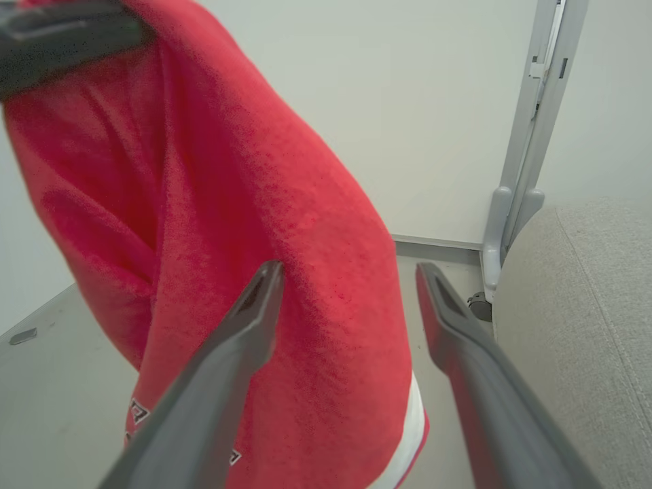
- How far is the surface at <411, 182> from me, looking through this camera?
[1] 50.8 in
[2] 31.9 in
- [2]
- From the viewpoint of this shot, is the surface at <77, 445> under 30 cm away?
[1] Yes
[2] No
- [2]
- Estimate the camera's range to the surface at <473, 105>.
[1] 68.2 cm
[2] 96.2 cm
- [1]
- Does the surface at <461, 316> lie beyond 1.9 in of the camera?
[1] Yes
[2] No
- [1]
